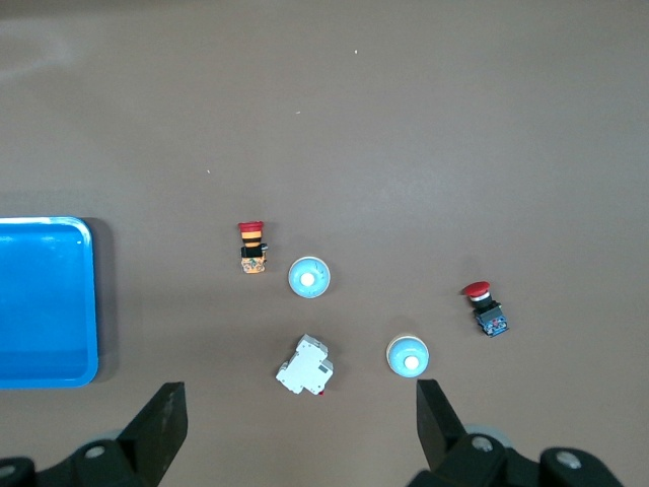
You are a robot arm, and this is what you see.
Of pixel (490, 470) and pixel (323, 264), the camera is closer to pixel (490, 470).
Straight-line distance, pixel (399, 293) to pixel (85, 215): 51 centimetres.
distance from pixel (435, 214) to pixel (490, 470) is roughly 54 centimetres
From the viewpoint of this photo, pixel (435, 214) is 61 centimetres away.
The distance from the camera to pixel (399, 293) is 61 centimetres.
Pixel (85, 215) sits 62 centimetres from the camera.
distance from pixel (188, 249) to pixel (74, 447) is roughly 38 centimetres
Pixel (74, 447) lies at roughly 64 centimetres from the camera.
